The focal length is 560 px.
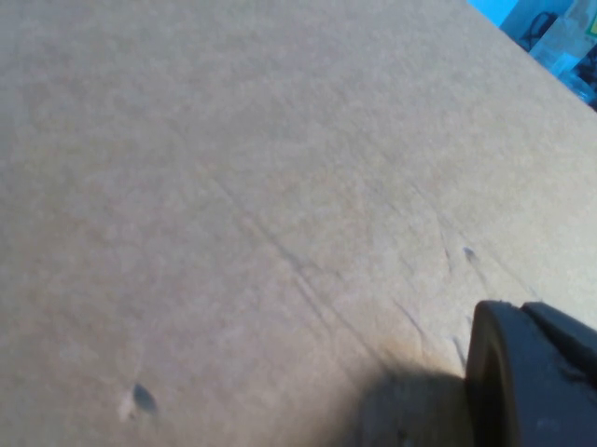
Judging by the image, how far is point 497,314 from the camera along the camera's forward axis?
0.337 ft

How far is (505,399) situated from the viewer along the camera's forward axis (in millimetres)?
82

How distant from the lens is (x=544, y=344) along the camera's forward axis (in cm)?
9.7

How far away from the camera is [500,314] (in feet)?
0.34

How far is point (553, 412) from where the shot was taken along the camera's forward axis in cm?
7.8

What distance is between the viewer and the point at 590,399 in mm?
81
